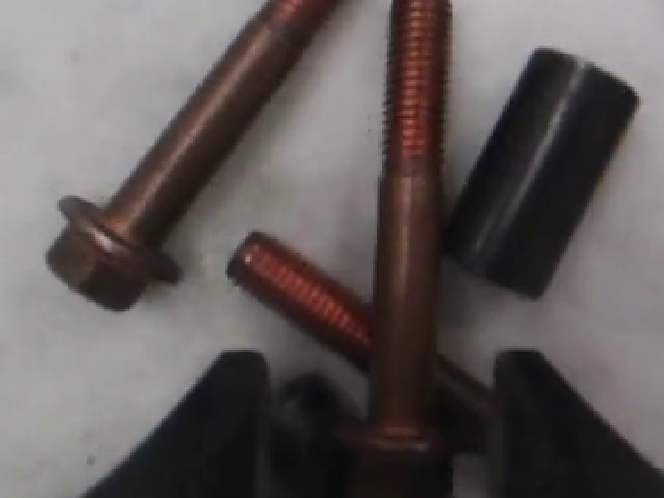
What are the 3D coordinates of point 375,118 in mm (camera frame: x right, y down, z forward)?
(7, -20, 134)

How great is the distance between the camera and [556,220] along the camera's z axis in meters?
0.122

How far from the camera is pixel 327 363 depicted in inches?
5.48

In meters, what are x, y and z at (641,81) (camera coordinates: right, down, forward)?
(0.049, -0.026, 0.134)

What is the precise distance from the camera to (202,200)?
135mm

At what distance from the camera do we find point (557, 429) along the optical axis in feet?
0.309

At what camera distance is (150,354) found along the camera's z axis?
0.455ft

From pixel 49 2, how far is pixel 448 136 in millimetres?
63

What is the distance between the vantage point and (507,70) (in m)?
0.133

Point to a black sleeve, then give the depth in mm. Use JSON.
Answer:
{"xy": [543, 174], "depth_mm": 120}

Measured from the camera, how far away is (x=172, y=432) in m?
0.095

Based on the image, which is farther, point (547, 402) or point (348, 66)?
point (348, 66)

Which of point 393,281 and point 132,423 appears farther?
point 132,423

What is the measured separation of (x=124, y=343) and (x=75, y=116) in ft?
0.116

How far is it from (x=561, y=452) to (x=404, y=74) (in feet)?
0.183

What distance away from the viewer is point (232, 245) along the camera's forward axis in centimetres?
13.6

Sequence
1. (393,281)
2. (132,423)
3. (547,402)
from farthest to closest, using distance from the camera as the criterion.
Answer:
(132,423)
(393,281)
(547,402)

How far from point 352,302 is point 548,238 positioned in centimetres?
2.9
